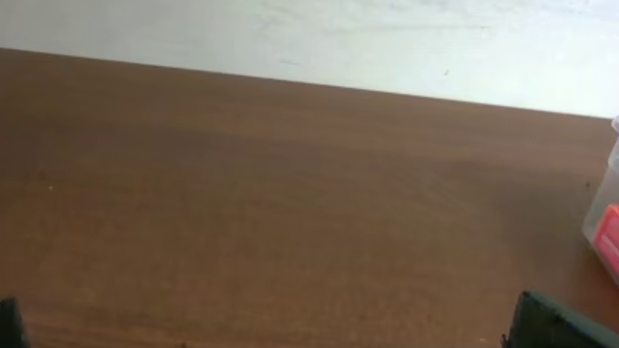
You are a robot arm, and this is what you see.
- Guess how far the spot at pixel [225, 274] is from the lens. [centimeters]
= 34.4
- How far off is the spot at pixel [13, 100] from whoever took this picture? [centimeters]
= 50.9
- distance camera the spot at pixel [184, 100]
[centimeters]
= 55.4
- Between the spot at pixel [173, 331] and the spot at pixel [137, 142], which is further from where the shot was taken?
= spot at pixel [137, 142]
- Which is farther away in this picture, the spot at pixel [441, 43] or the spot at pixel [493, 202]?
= spot at pixel [441, 43]
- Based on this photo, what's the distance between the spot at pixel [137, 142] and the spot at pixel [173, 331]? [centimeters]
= 22.8
